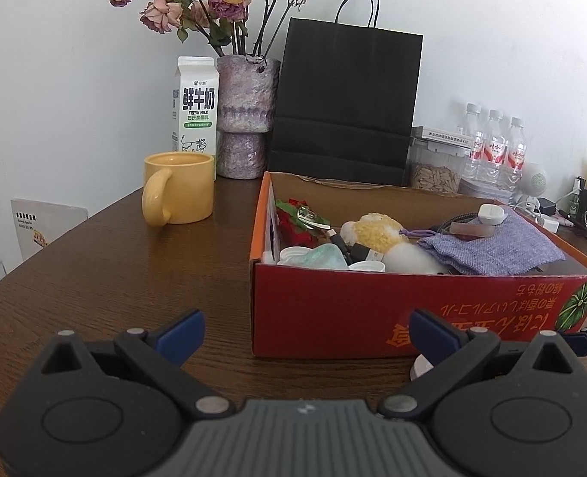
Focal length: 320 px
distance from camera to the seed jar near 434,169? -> About 56.2 cm.
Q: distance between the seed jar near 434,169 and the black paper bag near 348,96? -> About 21.3 cm.
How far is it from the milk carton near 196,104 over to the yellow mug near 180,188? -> About 22.6 cm.
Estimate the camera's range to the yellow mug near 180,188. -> About 36.8 cm.
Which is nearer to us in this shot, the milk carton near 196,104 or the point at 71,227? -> The milk carton near 196,104.
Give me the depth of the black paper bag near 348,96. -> About 53.7 cm.
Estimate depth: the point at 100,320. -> About 20.8 cm.
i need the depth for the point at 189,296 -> About 25.5 cm.
